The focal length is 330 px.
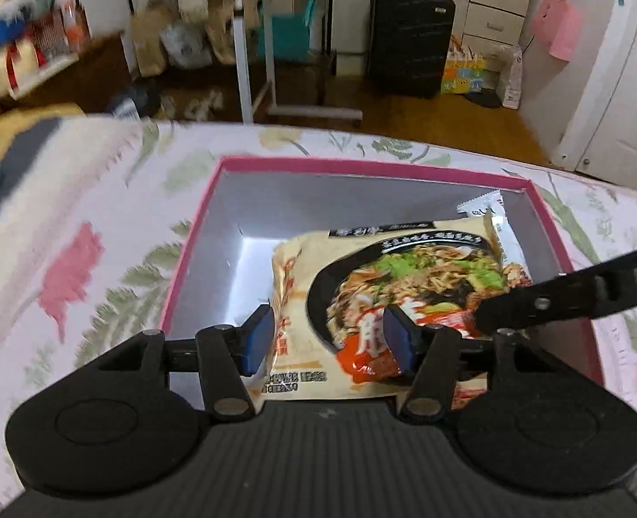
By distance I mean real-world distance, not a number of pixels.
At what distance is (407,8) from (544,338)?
137.1 centimetres

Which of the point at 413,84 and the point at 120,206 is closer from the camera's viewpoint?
the point at 120,206

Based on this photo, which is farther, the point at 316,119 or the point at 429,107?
the point at 429,107

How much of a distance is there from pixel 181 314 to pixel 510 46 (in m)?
1.90

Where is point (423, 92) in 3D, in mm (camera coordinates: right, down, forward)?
(504, -792, 1381)

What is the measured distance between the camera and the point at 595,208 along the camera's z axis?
38.7cm

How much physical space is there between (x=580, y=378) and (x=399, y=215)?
0.848ft

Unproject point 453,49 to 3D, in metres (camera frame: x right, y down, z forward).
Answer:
(0.683, -1.047, 1.310)

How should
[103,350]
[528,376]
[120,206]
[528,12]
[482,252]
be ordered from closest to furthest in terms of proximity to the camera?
[528,376] < [482,252] < [103,350] < [120,206] < [528,12]

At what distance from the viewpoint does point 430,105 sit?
137.1 cm

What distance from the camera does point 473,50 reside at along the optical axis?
4.342ft

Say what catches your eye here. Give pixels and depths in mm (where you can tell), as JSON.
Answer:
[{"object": "black suitcase", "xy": [409, 38], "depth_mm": 1148}, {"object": "pink-rimmed box", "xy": [365, 168], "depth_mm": 264}, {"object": "white door", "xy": [629, 72]}, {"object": "beige noodle packet", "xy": [405, 288], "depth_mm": 173}, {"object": "bedspread", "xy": [79, 236], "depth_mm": 360}]

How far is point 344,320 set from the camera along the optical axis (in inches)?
6.51

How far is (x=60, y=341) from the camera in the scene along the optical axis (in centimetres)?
27.3

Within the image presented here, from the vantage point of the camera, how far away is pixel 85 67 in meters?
0.68

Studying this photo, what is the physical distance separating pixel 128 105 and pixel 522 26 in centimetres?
185.6

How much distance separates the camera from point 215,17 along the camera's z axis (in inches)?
40.78

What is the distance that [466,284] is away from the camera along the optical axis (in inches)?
6.72
